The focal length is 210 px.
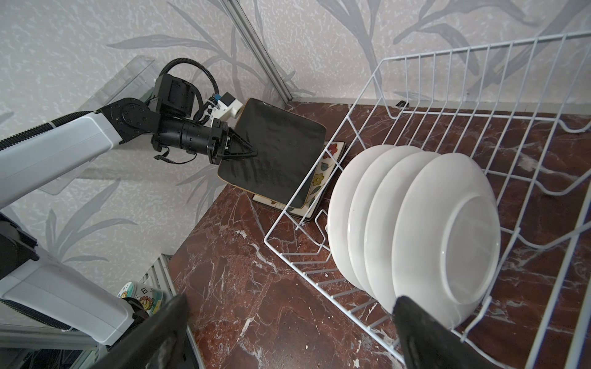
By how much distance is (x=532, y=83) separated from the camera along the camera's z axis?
14.25 inches

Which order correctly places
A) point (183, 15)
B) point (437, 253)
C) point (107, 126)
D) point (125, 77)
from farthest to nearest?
1. point (183, 15)
2. point (125, 77)
3. point (107, 126)
4. point (437, 253)

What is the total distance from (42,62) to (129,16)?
0.693 feet

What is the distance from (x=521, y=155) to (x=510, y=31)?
7.38 inches

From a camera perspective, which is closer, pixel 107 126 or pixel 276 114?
pixel 107 126

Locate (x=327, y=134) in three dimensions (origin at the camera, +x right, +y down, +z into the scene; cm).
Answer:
(11.6, -13.9, 60.2)

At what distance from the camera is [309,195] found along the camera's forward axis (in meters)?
0.49

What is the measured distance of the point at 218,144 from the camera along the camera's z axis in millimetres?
427

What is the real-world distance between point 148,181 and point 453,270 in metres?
0.75

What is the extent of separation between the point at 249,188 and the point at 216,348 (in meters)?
0.33

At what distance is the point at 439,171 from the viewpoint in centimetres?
22.0

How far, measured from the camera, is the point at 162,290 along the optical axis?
626 millimetres

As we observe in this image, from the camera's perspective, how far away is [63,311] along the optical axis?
31.7cm

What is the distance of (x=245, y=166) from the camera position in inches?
18.02

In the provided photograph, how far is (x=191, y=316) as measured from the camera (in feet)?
1.71

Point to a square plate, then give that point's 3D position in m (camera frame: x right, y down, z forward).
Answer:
[278,150], at (-0.022, -0.076, 0.474)

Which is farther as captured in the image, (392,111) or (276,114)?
(392,111)

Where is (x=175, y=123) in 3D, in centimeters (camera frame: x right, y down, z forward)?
(-22.2, -11.7, 41.3)
